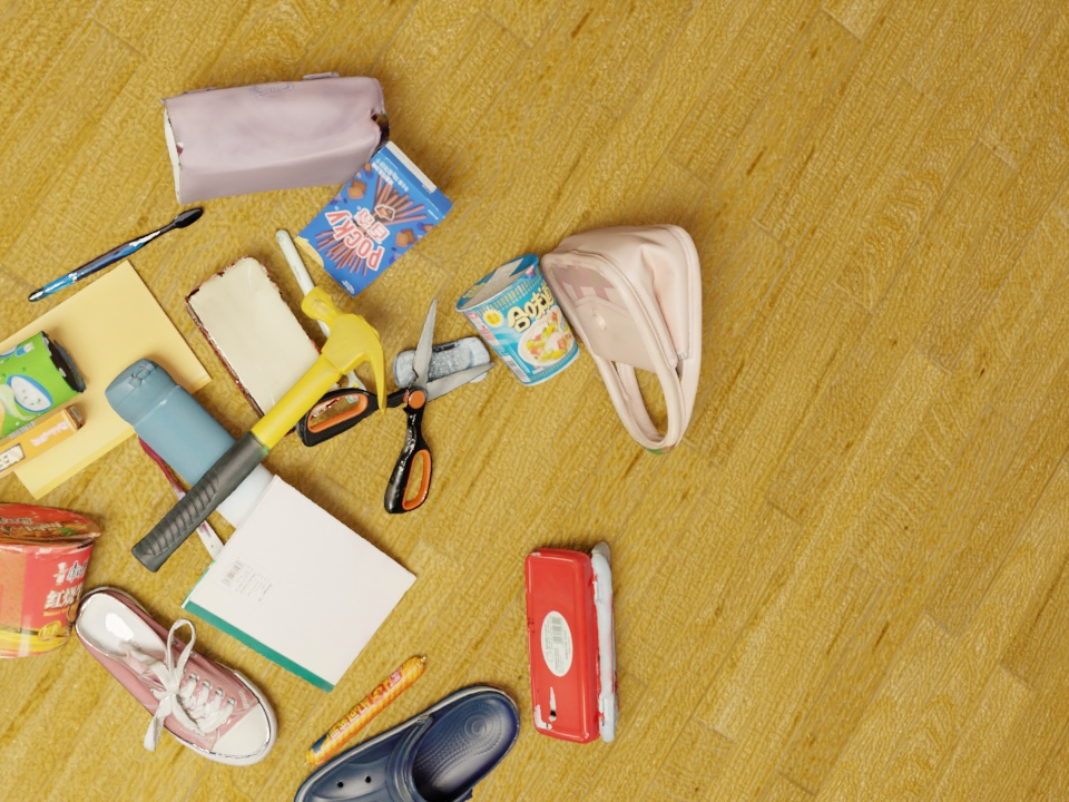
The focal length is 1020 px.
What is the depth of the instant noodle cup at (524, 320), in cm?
104.6
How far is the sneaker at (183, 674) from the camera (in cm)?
97.9
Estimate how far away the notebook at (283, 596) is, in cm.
99.8
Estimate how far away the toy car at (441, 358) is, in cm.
105.8
